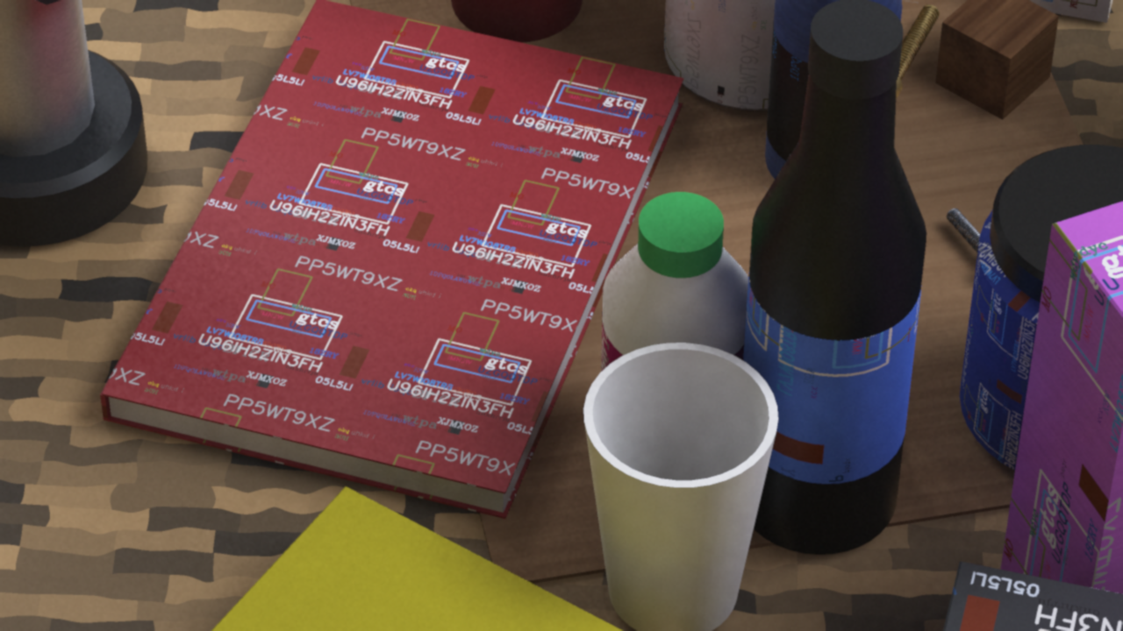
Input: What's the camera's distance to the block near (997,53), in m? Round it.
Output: 1.4
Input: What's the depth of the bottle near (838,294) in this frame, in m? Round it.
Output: 1.2
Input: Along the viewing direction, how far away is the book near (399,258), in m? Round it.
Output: 1.4
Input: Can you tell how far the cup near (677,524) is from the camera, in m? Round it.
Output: 1.2
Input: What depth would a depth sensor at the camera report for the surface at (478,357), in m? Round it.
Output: 1.3
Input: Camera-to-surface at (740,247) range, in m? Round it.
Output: 1.4
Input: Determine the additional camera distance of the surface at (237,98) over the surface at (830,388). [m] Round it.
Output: 0.2
